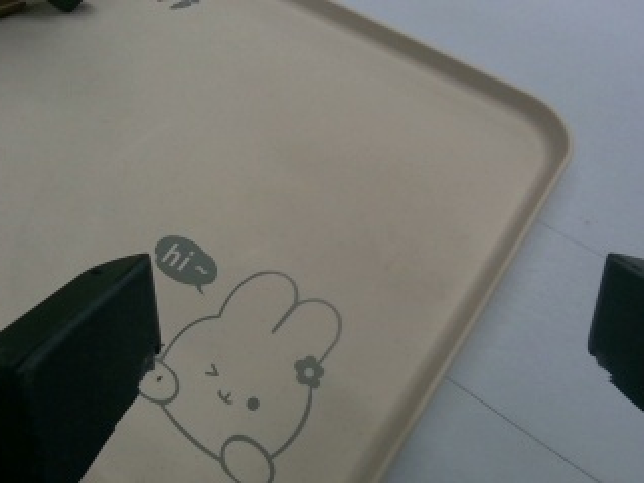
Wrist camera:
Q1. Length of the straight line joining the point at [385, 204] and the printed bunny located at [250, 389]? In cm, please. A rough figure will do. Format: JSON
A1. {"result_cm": 10}

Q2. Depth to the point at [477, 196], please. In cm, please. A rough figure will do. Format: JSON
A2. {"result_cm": 22}

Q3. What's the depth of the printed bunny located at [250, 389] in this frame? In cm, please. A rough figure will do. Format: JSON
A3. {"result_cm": 17}

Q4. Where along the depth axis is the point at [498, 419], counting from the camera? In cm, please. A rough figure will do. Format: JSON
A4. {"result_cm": 17}

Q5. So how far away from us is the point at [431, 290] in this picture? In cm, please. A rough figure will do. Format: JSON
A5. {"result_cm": 19}

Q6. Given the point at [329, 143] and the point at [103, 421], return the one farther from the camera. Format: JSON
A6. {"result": "point at [329, 143]"}

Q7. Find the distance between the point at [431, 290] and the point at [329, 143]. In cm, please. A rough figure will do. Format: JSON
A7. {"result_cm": 9}

